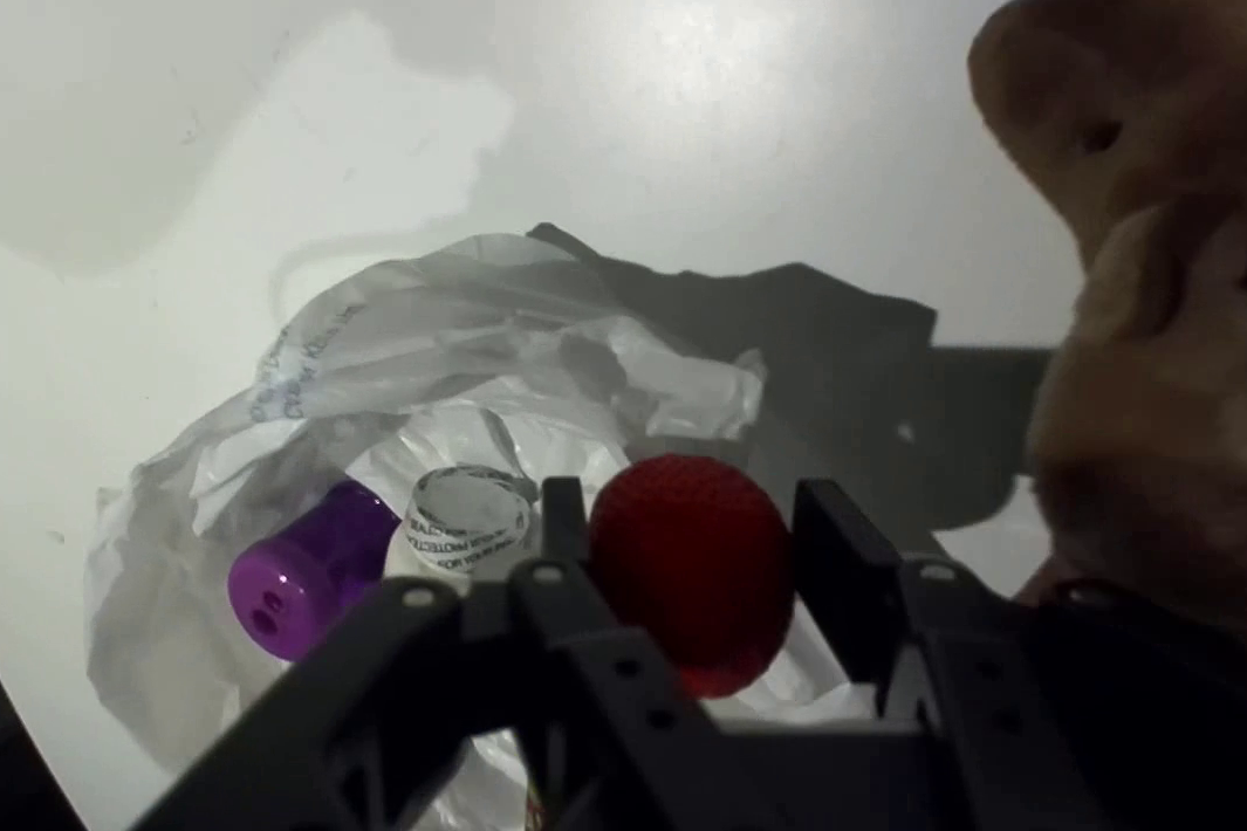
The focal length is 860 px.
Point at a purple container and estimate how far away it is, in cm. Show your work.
Location: (316, 567)
Edges: (247, 631), (377, 498)
Size in the image = sqrt((377 - 247)^2 + (631 - 498)^2) = 186 px
Physical size: about 6.4 cm
Depth = focal length * physical size / size in the image = 860 * 6.4 / 186 = 29.6 cm
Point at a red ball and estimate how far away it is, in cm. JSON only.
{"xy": [698, 598], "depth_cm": 15.0}
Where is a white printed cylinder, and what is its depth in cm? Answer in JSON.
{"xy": [470, 522], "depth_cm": 26.7}
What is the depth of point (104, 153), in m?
0.342
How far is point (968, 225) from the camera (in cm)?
20.1
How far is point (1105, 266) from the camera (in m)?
0.128
